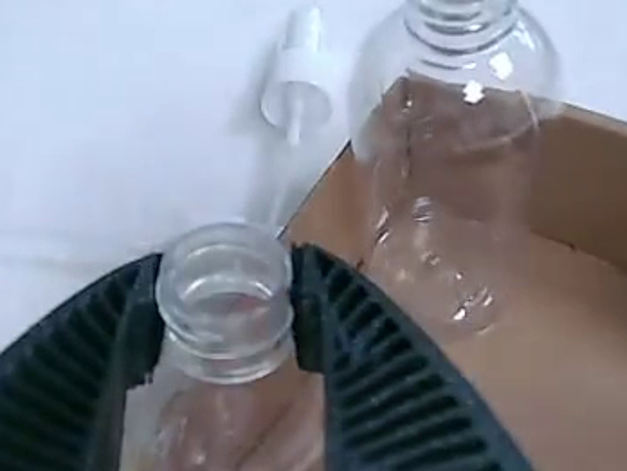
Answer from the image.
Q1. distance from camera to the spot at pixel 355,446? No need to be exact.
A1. 4 inches

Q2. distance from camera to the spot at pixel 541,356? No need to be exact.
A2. 9 inches

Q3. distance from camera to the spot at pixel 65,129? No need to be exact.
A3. 12 inches

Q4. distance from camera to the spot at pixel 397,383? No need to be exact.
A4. 4 inches

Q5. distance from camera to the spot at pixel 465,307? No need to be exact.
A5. 10 inches

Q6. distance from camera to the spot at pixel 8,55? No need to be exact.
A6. 13 inches

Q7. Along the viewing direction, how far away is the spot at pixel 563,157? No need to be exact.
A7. 9 inches

